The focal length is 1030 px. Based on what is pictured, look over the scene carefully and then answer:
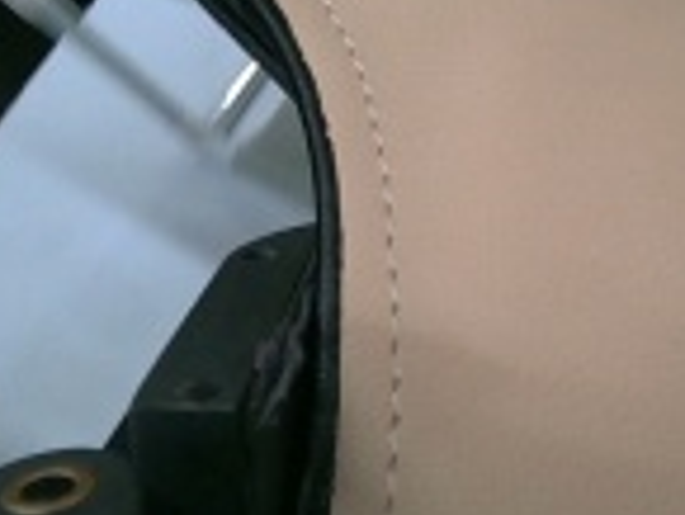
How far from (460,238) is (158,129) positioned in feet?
1.579

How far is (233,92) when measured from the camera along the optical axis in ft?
1.664

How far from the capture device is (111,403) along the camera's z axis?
471 mm

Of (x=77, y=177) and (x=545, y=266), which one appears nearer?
(x=545, y=266)

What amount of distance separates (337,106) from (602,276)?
2.2 centimetres

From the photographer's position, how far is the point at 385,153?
0.231 ft

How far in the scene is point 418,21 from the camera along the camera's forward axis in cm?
7.3

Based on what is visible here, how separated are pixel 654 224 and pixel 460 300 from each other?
14 millimetres

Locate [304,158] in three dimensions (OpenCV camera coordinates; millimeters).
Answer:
(-15, -45, 469)

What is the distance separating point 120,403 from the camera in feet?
1.538

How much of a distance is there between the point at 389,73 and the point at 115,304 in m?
0.439

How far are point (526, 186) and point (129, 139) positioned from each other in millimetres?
492

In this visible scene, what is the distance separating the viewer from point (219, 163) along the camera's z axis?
1.647 feet

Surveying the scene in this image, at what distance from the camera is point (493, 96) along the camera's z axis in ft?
0.232

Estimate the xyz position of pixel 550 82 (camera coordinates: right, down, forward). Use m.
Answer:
(0.015, -0.012, 0.070)

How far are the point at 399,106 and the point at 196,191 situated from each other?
437 millimetres

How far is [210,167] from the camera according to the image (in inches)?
19.84

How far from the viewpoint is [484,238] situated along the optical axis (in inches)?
2.69

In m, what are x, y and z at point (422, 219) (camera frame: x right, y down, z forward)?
(0.006, -0.003, 0.069)
